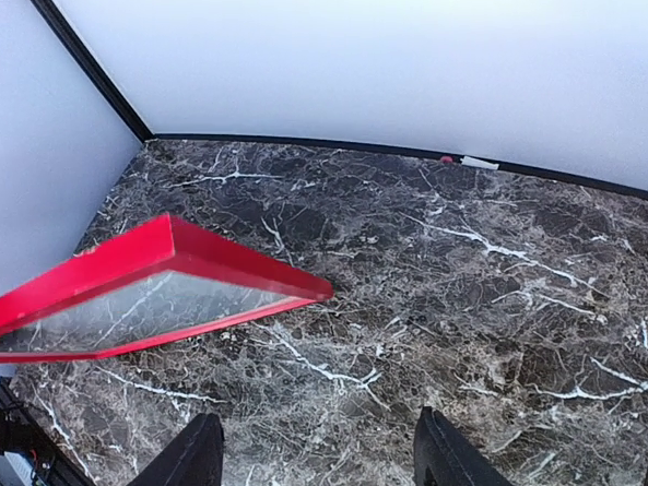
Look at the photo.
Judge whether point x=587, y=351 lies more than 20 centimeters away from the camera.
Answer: Yes
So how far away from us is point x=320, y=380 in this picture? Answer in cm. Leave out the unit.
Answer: 45.6
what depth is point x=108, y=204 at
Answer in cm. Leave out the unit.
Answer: 77.3
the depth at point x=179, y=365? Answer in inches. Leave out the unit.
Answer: 20.3
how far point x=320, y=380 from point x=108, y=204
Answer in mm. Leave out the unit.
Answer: 647
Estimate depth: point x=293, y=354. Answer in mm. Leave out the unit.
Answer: 485
